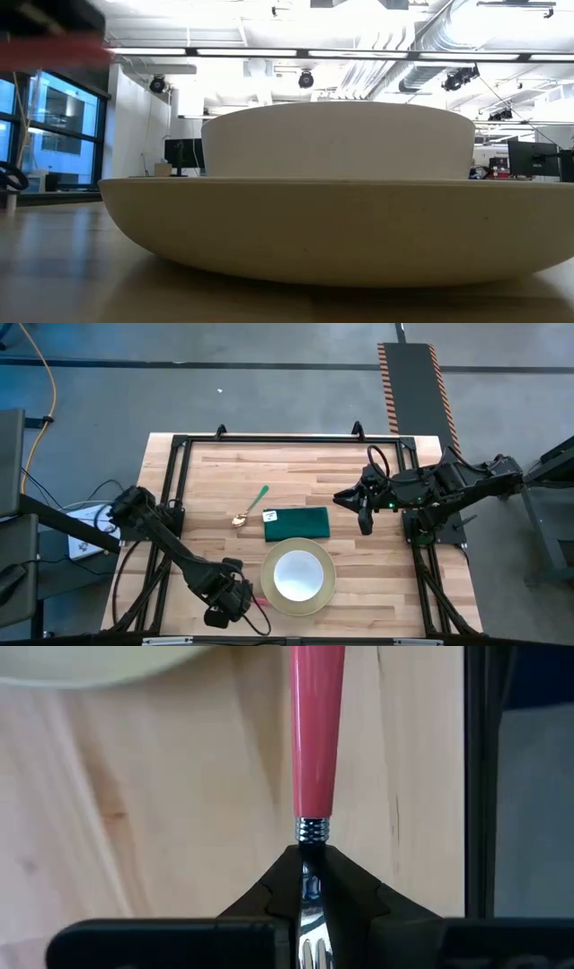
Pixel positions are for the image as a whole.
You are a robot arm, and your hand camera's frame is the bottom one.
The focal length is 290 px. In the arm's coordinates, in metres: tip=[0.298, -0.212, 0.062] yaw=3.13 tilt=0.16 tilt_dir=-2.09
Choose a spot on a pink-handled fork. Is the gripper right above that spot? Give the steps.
Pink-handled fork: pixel (316, 735)
Going straight down, the gripper lands at: (296, 815)
Offset right in the image: about -0.003 m
Offset up in the image: about 0.045 m
Image right, in the arm's axes = (cos(yaw), sin(yaw)) = (cos(3.13), sin(3.13)) = (-1.000, 0.012)
Image up, in the arm's axes = (-sin(yaw), cos(yaw)) = (-0.012, -1.000)
Move = offset right * image right + offset up * image up = -0.003 * (-1.000, 0.012) + 0.045 * (-0.012, -1.000) = (0.002, -0.045) m
New position = tip + move = (0.298, -0.212) + (0.002, -0.045) = (0.300, -0.257) m
Length of the move = sqrt(0.002^2 + (-0.045)^2) = 0.045 m
Lined up (within 0.02 m)? 0.045 >= 0.02, so no
